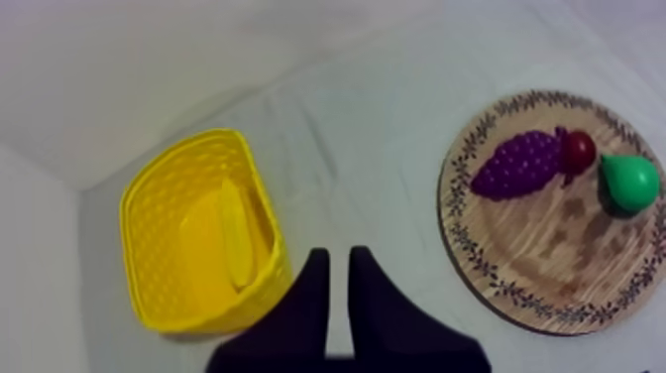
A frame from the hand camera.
Query: Give me the range from the camera to the banana at pixel <235, 237>.
Result: 19.6 inches, roughly.
Query: closer one? the spot at <648, 58> / the spot at <224, 317>
Result: The spot at <224, 317> is in front.
Query: Depth estimate for the yellow basket at pixel <149, 248>, please.
Result: 17.9 inches.
Query: Check if the spot at <610, 99> is closer to camera than the spot at <86, 297>. (yes/no)
Result: yes
